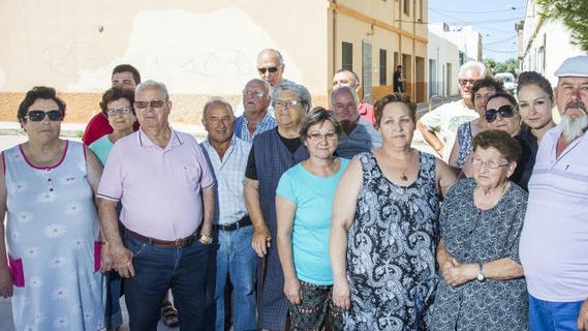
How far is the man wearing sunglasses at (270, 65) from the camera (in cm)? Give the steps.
Opposite edges: (270, 48), (270, 86)
Physical size ≈ 36.3 cm
Size in pixels = 86 − 48 = 38 px
Focal length ≈ 520 px
Depth = focal length × physical size / size in pixels = 520 × 36.3 / 38 = 496.7 cm
